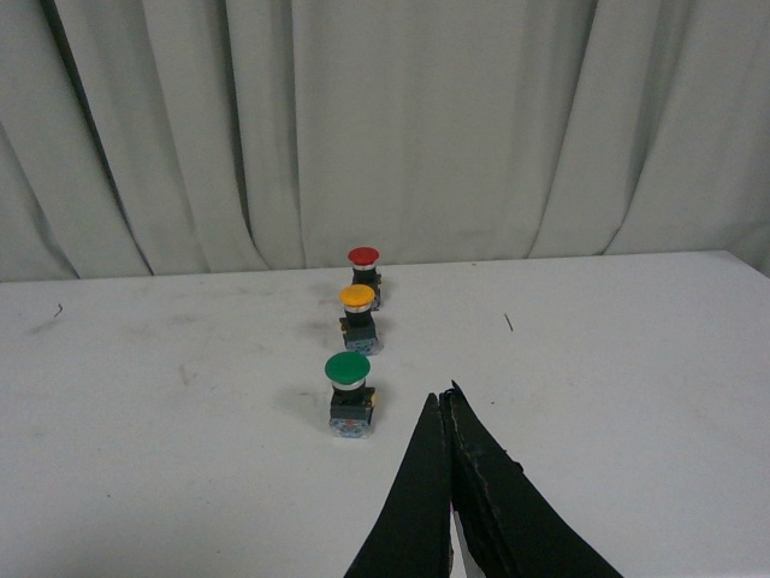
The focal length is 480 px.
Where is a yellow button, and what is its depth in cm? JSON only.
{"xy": [356, 295], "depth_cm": 50.5}
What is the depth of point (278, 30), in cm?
51.9
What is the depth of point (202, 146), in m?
0.578
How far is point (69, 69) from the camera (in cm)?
54.3
